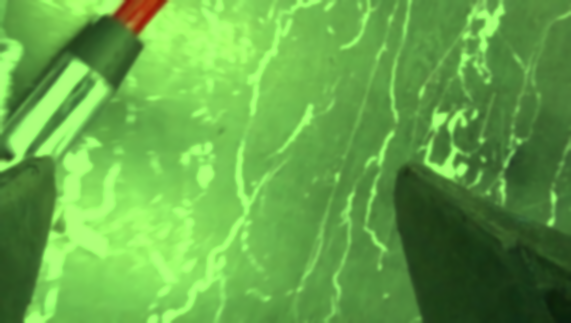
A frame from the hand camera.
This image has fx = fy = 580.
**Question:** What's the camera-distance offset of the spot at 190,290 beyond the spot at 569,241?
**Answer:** 167 millimeters

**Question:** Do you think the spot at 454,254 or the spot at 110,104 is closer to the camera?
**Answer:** the spot at 454,254

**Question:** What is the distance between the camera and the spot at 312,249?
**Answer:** 292 millimeters

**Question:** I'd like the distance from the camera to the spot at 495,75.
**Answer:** 321 millimeters

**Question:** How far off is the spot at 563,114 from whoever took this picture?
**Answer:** 352 millimeters

